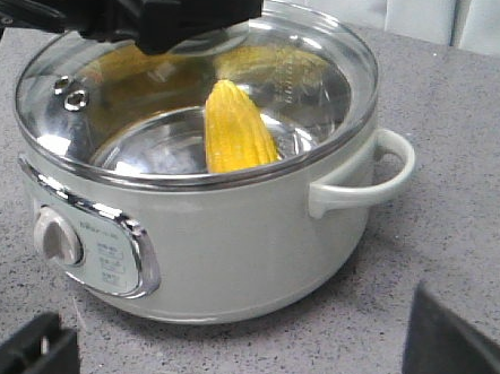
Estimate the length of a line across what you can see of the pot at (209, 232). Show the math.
Actual size ~ 22.9 cm
Opposite edges: (30, 201), (396, 133)
Size in pixels = sqrt((396 - 30)**2 + (201 - 133)**2) = 372 px
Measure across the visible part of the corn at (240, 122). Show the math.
Actual size ~ 4.4 cm
Opposite edges: (204, 130), (262, 118)
Size in pixels = sqrt((262 - 204)**2 + (130 - 118)**2) = 59 px
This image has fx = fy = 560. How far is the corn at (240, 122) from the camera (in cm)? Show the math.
Depth = focal length * actual size / size in pixels = 560 * 4.4 / 59 = 41.8 cm
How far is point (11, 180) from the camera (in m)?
0.520
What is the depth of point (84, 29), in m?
0.305
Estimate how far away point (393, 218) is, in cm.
45.6
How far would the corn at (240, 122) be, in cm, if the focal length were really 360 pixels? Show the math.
Depth = focal length * actual size / size in pixels = 360 * 4.4 / 59 = 26.8 cm
